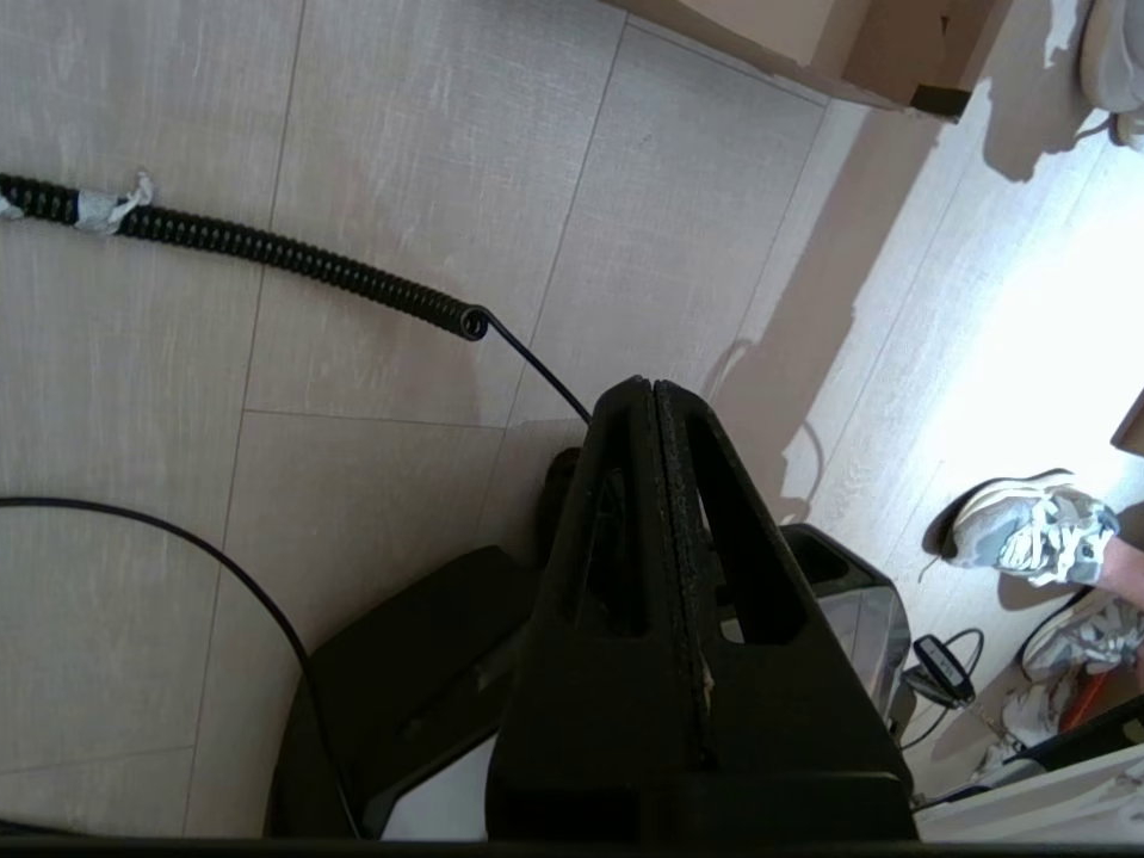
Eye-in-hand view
Should the camera swing left or right to bring the grey-trimmed sneaker toward the centre of the view? Return JSON. Answer: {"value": "right"}
Moving straight at a fixed speed, which of the grey-trimmed sneaker or the shoebox would take the camera more seconds to touch? Return JSON. Answer: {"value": "the grey-trimmed sneaker"}
Scanning sideways across the image, starting from which edge, left or right, would the grey-trimmed sneaker turn up sooner? Return JSON. Answer: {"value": "right"}
